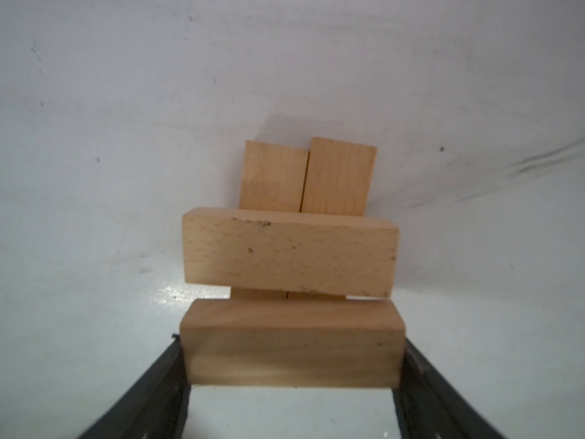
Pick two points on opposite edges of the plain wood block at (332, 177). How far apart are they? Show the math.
Actual span ~ 2.5 cm
Edges: (306, 173), (370, 184)
Span in the image = sqrt((370 - 306)**2 + (184 - 173)**2) = 65 px
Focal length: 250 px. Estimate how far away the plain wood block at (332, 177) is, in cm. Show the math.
Depth = focal length * actual span / span in the image = 250 * 2.5 / 65 = 9.6 cm
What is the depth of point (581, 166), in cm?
10.1
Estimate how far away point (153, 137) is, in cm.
10.9
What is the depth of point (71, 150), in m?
0.113
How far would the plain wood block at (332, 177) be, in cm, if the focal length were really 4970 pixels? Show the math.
Depth = focal length * actual span / span in the image = 4970 * 2.5 / 65 = 191.2 cm
